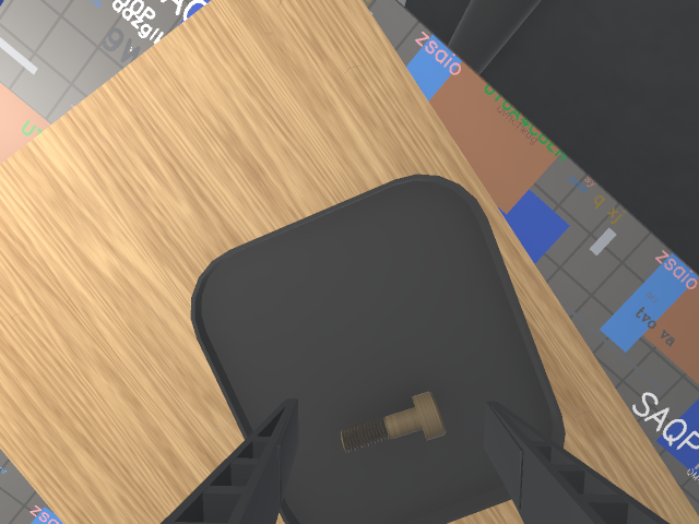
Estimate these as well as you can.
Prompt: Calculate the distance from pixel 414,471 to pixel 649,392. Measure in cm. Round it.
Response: I get 15 centimeters.

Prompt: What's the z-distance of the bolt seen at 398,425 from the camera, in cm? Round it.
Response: 18 centimeters from the camera.

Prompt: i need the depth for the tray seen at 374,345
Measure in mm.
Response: Depth: 195 millimeters.

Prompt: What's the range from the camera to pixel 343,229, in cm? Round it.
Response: Roughly 19 centimeters from the viewpoint.

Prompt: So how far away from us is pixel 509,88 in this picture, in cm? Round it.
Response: 75 centimeters.

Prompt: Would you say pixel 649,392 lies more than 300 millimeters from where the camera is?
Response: Nope

